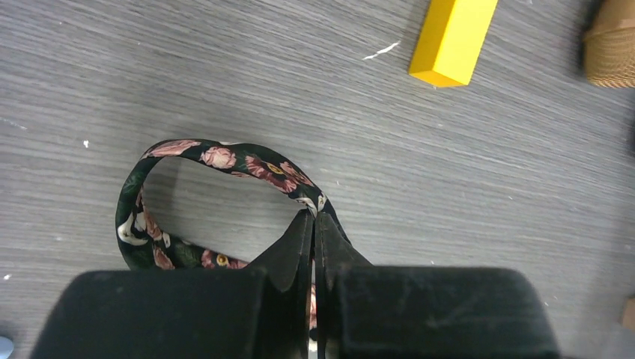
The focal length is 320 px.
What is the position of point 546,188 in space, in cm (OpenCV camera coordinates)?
(17.8, 0.6, 25.0)

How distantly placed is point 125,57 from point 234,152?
2.73 inches

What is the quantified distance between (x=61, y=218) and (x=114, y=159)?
0.122 feet

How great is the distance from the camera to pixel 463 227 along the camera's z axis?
231mm

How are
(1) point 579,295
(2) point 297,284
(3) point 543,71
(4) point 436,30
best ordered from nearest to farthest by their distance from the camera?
(2) point 297,284 < (4) point 436,30 < (3) point 543,71 < (1) point 579,295

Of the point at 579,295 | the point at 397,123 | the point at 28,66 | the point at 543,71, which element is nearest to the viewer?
the point at 28,66

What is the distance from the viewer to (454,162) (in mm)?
217

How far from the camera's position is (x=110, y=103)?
0.149 metres

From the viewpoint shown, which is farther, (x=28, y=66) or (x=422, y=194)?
(x=422, y=194)

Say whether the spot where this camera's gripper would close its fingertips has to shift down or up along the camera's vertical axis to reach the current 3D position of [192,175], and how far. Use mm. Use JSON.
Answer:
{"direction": "up", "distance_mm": 21}

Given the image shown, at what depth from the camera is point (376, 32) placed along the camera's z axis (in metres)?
0.182

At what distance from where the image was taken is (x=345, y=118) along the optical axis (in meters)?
0.187

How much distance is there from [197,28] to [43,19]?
0.061 m

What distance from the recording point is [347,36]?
177 millimetres

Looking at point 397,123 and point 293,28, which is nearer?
point 293,28

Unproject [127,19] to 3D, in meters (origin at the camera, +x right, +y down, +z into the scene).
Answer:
(-0.086, -0.073, 0.145)

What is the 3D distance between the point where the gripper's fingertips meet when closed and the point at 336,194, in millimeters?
49

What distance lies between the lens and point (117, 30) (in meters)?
0.144

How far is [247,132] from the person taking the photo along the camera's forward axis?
0.171 metres

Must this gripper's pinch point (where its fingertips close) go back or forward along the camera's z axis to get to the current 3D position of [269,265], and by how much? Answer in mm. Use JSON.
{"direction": "back", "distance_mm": 66}

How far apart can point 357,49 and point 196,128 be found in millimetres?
97

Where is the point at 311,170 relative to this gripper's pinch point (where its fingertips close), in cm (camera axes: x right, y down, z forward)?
(-0.1, -2.4, 3.7)

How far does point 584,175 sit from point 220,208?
28.3 centimetres

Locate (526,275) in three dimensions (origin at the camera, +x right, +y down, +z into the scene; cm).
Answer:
(17.2, 7.9, 26.3)

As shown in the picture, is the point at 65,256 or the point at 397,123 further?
the point at 397,123

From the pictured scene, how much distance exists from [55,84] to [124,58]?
31 mm

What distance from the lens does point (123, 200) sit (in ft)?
0.472
